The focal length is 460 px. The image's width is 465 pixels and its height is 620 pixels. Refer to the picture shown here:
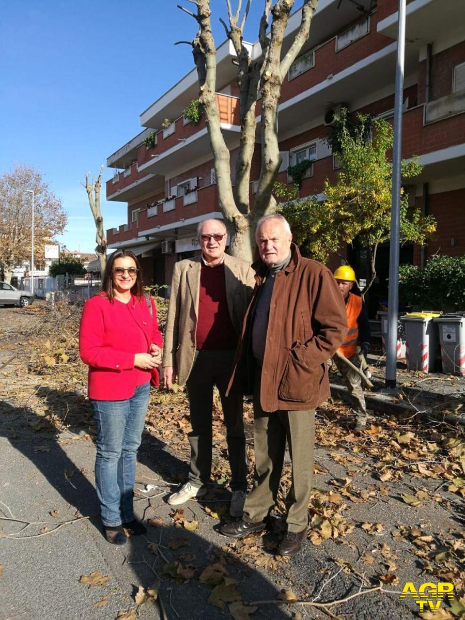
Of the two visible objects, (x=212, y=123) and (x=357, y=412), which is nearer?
(x=357, y=412)

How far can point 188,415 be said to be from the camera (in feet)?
19.9

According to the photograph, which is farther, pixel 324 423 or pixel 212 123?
pixel 212 123

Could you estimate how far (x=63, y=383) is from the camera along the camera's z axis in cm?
745

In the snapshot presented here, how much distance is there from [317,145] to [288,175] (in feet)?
5.46

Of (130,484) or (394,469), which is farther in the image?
(394,469)

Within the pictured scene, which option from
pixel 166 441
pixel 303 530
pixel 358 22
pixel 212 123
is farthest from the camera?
pixel 358 22

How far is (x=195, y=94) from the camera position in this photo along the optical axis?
77.3 feet

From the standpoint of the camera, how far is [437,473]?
4090mm

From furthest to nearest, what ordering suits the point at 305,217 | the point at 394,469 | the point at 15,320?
1. the point at 15,320
2. the point at 305,217
3. the point at 394,469

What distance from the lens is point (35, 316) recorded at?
11906 millimetres

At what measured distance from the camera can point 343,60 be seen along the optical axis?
13883 mm

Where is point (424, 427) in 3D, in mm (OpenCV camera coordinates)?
(2169, 1325, 5230)

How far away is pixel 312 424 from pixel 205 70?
22.9 ft

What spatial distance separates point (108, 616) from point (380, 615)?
138 cm

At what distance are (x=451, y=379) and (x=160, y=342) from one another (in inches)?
222

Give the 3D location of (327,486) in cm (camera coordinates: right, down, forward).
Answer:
(80, 149, 390)

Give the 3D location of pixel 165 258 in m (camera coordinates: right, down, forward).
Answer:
(-4.15, -3.20, 28.56)

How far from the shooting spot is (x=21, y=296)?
30.3m

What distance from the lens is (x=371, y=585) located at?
2594mm

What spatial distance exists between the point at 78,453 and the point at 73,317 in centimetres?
598

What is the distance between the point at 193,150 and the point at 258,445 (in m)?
21.7

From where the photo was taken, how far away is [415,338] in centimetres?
804
